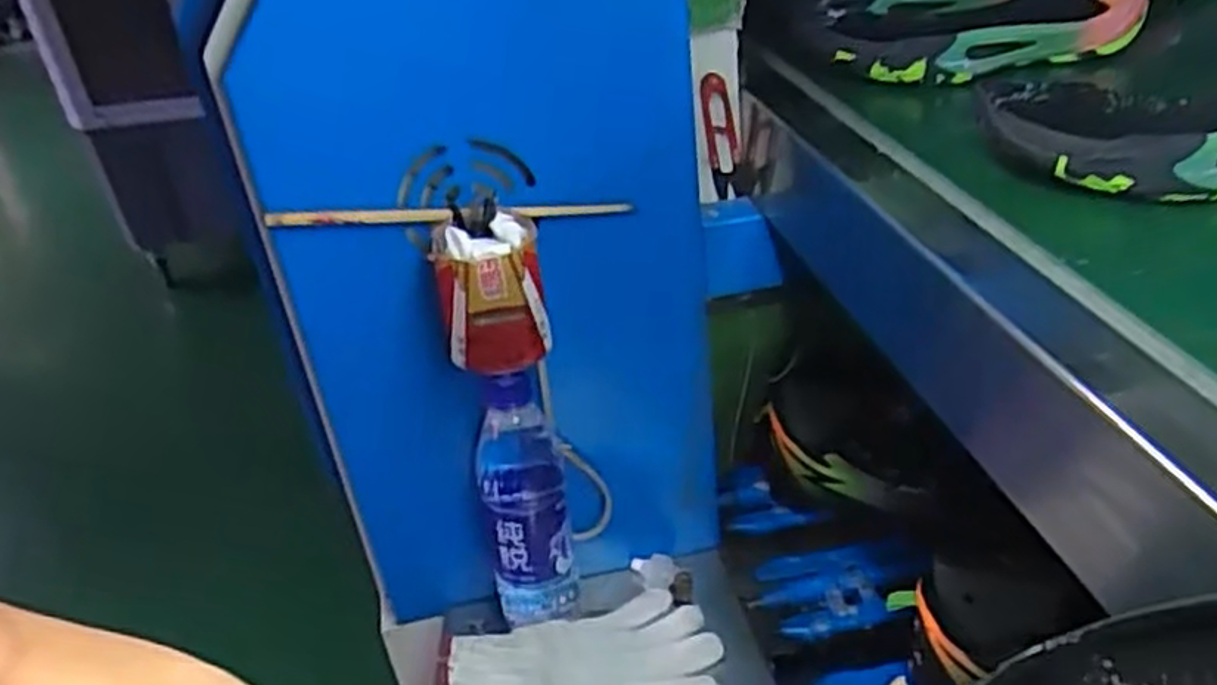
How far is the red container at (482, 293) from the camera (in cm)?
63.3
